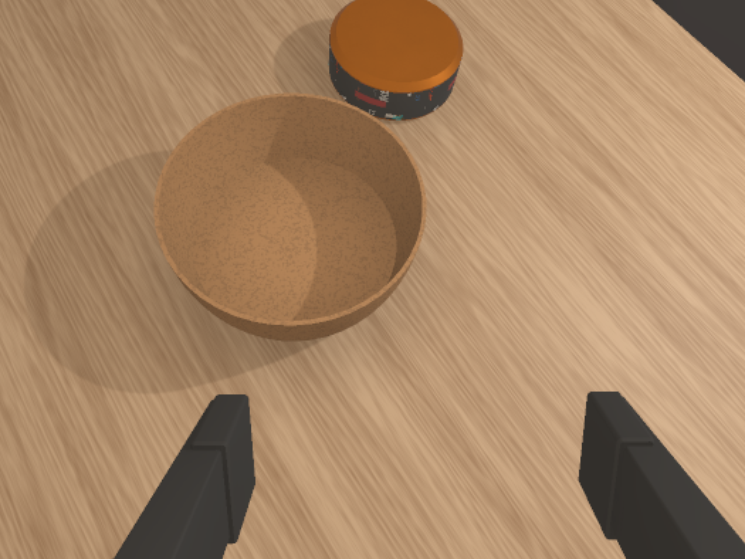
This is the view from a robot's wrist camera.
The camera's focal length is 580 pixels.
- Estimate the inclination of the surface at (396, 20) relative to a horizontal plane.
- around 0°
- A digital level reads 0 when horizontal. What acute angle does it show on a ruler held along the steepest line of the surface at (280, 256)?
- around 0°
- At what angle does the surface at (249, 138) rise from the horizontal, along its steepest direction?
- around 80°
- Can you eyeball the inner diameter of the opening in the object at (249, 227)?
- around 12.5 centimeters
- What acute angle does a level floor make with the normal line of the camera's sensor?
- around 66°
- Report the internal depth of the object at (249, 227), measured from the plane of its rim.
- around 4.6 centimeters
